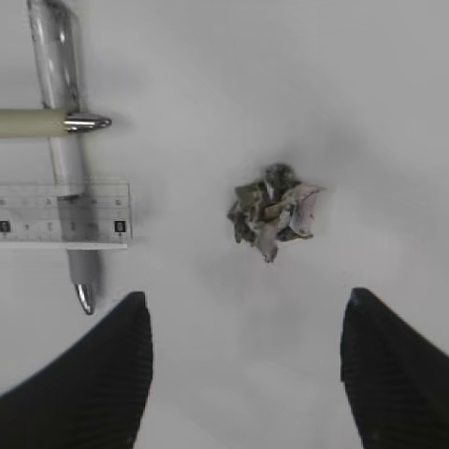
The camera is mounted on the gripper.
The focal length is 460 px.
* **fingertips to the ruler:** 12.9 cm
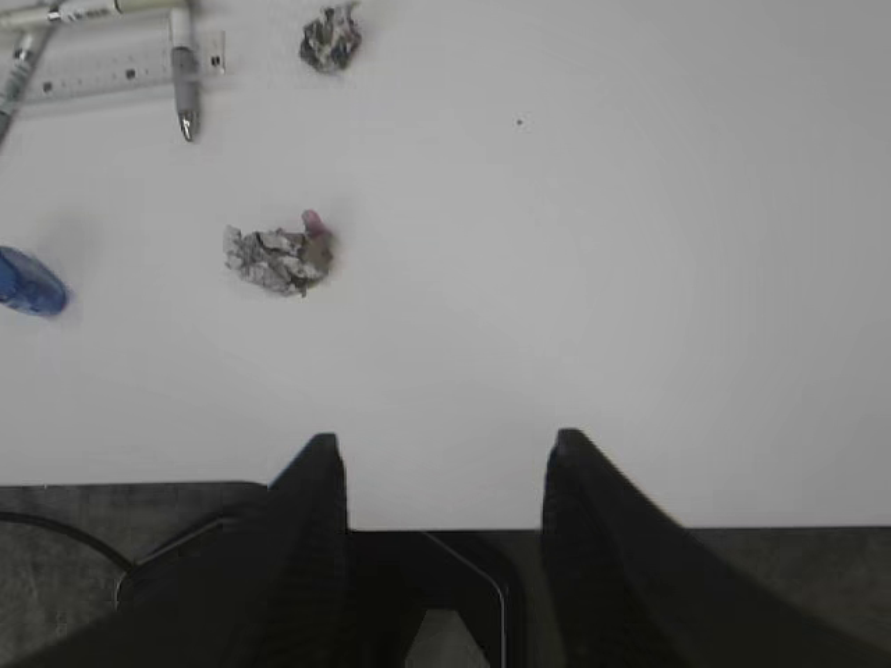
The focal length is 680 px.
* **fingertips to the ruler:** 38.1 cm
